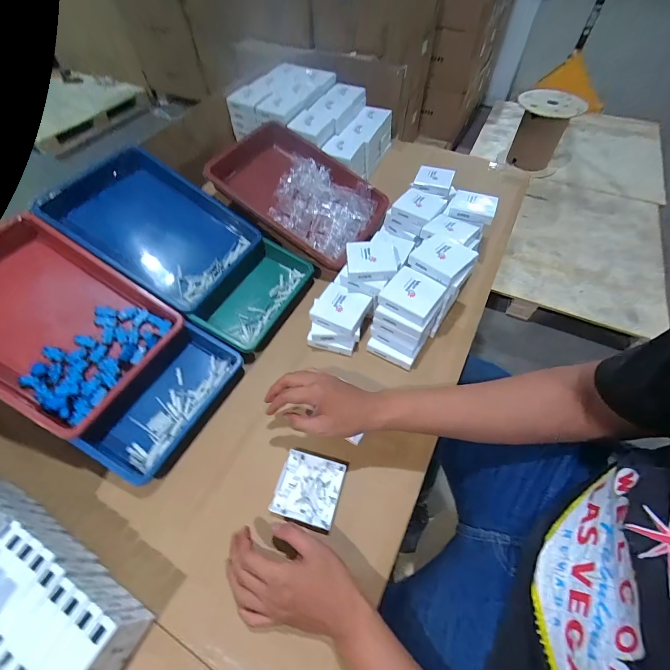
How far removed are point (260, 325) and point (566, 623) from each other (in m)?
0.550

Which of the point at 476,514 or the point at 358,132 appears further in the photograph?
the point at 358,132

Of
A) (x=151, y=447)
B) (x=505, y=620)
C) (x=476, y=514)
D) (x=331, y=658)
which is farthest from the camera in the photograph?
(x=151, y=447)

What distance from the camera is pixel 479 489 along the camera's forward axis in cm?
46.0

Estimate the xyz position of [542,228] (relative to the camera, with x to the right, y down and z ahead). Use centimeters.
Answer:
(103.6, -53.4, 167.8)

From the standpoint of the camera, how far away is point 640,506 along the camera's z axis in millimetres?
255

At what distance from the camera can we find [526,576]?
0.353 metres

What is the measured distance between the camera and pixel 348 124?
0.788 m

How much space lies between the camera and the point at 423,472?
49.3cm

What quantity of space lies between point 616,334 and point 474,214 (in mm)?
1188

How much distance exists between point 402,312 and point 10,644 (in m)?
0.588

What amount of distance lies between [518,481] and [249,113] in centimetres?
90.3

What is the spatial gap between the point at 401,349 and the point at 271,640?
426mm

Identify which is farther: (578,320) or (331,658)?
(578,320)

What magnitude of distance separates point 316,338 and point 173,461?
0.300m

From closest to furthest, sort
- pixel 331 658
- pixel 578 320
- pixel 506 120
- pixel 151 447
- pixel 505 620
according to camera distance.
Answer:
pixel 505 620 → pixel 331 658 → pixel 151 447 → pixel 578 320 → pixel 506 120

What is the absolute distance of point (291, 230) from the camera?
2.328 feet

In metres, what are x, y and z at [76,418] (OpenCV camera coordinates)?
(-0.374, 0.121, 0.486)

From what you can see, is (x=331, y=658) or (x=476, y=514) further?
(x=476, y=514)

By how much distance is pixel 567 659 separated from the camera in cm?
26.7

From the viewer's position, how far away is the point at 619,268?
1.593 m

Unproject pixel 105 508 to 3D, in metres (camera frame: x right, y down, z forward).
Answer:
(-0.328, 0.247, 0.478)

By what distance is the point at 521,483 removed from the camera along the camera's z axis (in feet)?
1.412
